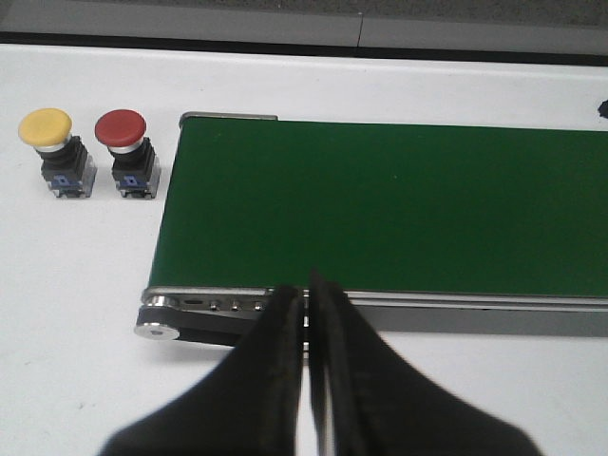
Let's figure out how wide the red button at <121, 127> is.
3.7cm.
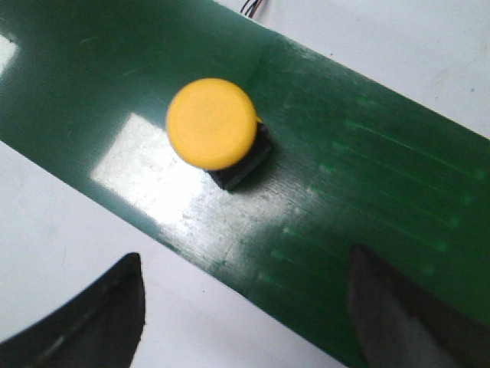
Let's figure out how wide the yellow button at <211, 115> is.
3.6cm.
